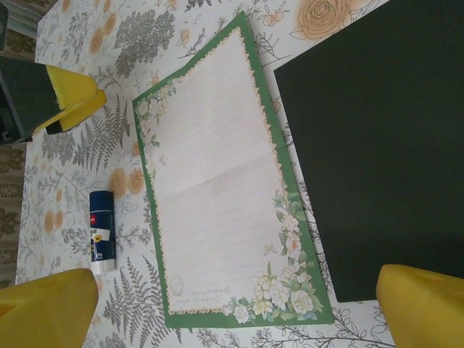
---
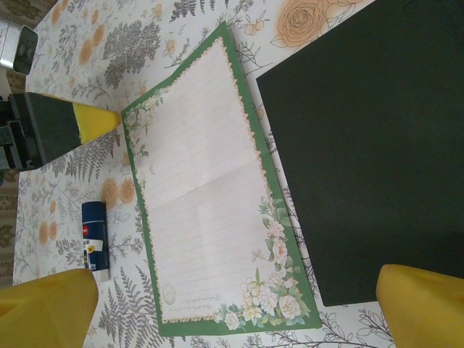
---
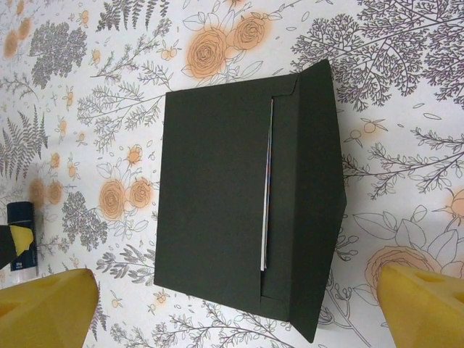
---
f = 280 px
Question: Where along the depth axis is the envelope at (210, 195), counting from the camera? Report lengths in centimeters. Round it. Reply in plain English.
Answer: The envelope at (210, 195) sits about 23 centimeters away.

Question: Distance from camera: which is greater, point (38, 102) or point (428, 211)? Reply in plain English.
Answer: Probably point (38, 102).

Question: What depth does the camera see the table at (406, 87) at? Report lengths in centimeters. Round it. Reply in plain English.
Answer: The depth is 17 centimeters.

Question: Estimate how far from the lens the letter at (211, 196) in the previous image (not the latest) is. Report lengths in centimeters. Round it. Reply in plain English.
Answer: Close to 25 centimeters.

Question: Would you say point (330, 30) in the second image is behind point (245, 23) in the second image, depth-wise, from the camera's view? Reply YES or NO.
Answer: NO

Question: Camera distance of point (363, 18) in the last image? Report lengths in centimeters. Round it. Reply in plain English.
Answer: I'd estimate 18 centimeters.

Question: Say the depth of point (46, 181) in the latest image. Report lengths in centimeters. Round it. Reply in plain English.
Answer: Approximately 35 centimeters.

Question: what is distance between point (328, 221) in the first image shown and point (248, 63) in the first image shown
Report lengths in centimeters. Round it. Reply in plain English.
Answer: About 15 centimeters, straight-line.

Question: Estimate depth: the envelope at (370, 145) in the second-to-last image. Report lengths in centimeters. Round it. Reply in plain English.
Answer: I'd say 17 centimeters.

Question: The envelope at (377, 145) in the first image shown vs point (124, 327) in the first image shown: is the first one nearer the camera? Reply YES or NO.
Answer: YES

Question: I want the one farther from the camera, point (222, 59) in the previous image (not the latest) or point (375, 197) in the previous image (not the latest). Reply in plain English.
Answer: Point (222, 59) in the previous image (not the latest) is deeper.

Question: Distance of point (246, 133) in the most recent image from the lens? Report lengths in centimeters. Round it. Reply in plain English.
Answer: It's roughly 22 centimeters from the lens.

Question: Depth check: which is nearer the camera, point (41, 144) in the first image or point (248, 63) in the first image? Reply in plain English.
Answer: The closer one is point (248, 63) in the first image.

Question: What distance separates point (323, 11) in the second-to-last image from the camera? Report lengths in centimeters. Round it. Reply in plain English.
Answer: About 20 centimeters.

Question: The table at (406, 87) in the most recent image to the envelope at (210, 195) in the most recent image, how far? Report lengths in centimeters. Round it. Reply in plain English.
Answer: roughly 15 centimeters

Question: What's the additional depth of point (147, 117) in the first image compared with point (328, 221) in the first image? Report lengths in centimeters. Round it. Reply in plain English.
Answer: Estimated 14 centimeters.

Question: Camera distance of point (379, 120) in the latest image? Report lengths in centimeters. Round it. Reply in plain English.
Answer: It's roughly 18 centimeters from the lens.

